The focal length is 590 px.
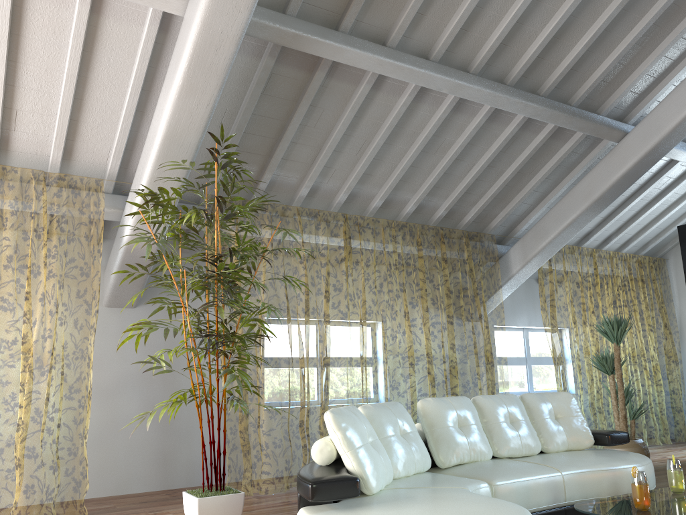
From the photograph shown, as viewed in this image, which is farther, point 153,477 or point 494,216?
point 494,216

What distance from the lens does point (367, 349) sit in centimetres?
1081

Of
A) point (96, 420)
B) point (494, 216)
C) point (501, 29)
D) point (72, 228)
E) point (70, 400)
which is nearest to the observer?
point (501, 29)

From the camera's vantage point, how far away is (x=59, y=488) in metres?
9.49

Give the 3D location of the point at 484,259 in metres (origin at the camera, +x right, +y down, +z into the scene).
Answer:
(2.76, 0.03, 11.65)

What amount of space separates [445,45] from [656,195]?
4.29 metres

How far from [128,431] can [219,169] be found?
269cm

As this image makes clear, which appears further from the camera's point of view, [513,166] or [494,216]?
[494,216]

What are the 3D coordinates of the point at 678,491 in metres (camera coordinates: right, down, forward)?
(1.71, 1.19, 3.03)

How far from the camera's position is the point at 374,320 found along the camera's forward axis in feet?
34.7

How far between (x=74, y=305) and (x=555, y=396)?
29.6 feet

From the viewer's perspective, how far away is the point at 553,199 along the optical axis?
22.5 ft

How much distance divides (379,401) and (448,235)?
3.39 metres

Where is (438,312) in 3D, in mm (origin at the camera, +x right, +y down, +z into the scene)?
(1834, 1062, 11414)

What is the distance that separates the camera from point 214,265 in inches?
148

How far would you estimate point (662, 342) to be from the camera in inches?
573

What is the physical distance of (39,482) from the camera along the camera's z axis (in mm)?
9512

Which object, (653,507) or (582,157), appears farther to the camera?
(582,157)

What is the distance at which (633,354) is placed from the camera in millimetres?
18917

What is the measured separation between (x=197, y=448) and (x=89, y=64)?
138 inches

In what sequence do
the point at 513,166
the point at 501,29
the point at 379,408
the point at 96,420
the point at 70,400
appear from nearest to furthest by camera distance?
the point at 379,408 < the point at 501,29 < the point at 96,420 < the point at 513,166 < the point at 70,400

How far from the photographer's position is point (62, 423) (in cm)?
1003

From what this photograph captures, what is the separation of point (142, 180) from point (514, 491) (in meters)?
3.24
